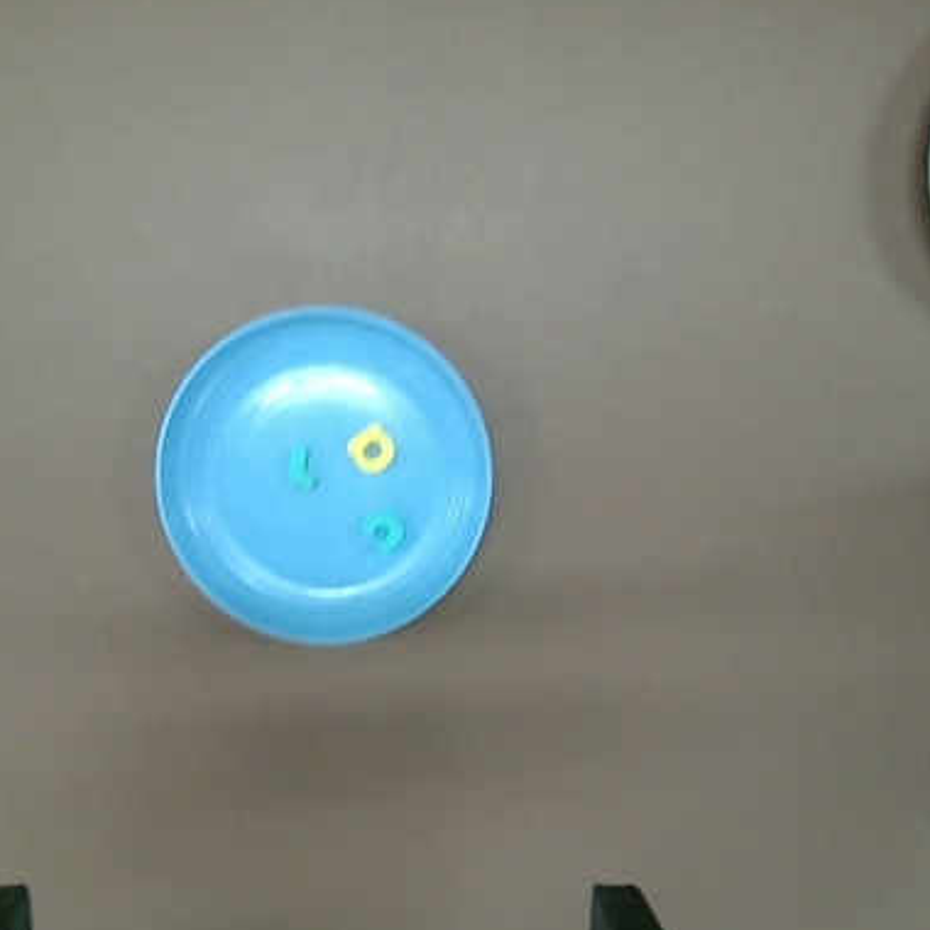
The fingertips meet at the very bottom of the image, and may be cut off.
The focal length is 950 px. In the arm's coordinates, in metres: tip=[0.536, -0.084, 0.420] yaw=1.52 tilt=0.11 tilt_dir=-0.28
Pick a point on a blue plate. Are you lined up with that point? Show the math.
Blue plate: at (326, 451)
Where the gripper would land: (375, 512)
Gap right in the image ≈ -0.029 m
Gap up in the image ≈ 0.037 m
Image right, in the arm's axes = (cos(yaw), sin(yaw)) = (cos(1.52), sin(1.52)) = (0.051, 0.999)
Image up, in the arm's axes = (-sin(yaw), cos(yaw)) = (-0.999, 0.051)
Move = gap right × image right + gap up × image up = -0.029 × (0.051, 0.999) + 0.037 × (-0.999, 0.051) = (-0.038, -0.027) m
New position = tip + move = (0.536, -0.084) + (-0.038, -0.027) = (0.498, -0.111) m
Length of the move = √((-0.038)² + (-0.027)²) = 0.047 m
Lined up (within 0.02 m)? 0.047 ≥ 0.02, so no
